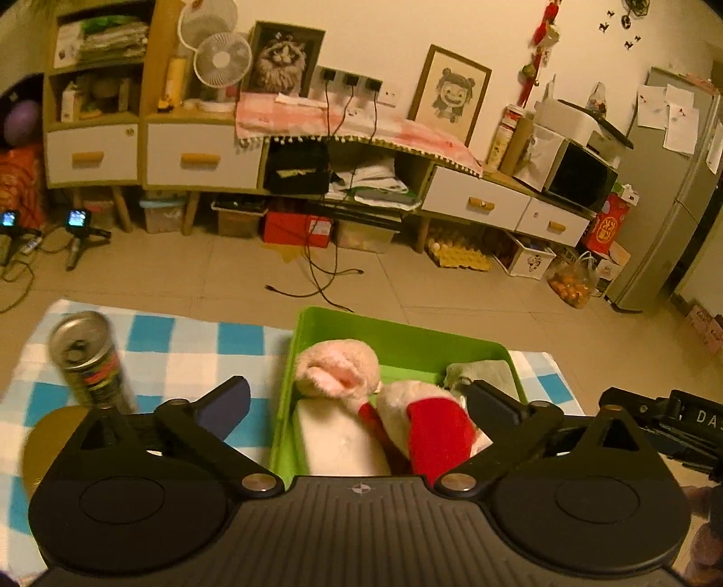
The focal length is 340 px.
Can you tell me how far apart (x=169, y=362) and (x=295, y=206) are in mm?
864

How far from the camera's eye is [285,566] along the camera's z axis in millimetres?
39

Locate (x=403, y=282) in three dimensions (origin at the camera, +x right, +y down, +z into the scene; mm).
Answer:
(148, -76, 1159)

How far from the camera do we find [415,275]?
1212 millimetres

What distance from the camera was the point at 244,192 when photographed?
3.174 feet

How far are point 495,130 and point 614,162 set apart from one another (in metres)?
0.617

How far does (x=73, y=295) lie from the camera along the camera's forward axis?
69.7 centimetres

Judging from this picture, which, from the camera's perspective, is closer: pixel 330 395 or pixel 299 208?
pixel 330 395

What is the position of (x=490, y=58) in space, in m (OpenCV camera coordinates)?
(0.541, -1.027, 1.054)

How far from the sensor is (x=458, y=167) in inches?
41.92

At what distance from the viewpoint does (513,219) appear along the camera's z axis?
1268mm

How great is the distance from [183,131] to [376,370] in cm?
91.1

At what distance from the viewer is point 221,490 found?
5.4 cm

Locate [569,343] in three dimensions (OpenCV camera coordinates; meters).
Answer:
(0.844, 0.155, 1.179)

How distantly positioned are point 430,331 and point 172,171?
912 millimetres

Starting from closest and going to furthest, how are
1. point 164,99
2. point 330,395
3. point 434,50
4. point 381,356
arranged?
point 330,395 < point 381,356 < point 164,99 < point 434,50

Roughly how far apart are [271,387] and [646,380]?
170.5 cm

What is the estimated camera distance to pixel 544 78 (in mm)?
1124

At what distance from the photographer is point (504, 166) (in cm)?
132.4

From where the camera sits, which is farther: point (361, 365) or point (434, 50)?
point (434, 50)

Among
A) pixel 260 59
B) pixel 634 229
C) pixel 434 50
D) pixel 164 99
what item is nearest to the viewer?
pixel 164 99

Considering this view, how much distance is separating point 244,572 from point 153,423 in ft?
0.205

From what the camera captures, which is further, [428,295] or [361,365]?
[428,295]
